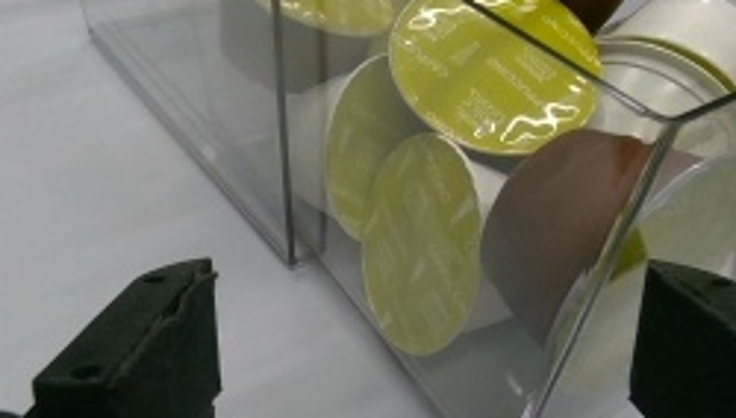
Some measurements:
1. Give me the range from the camera to the spot at (x=428, y=19).
12.2 centimeters
2. Depth reading at the spot at (x=369, y=272)?
17.0 centimeters
3. What depth would a depth sensor at the camera report for the spot at (x=78, y=142)?
25.1 centimeters
4. Distance from camera to the spot at (x=340, y=22): does it exceed 33 centimeters?
Nope
5. Who is nearer to the camera, the spot at (x=231, y=192) or the spot at (x=166, y=381)?
The spot at (x=166, y=381)
6. Need depth of the spot at (x=175, y=151) from the camera.
24.9 centimeters
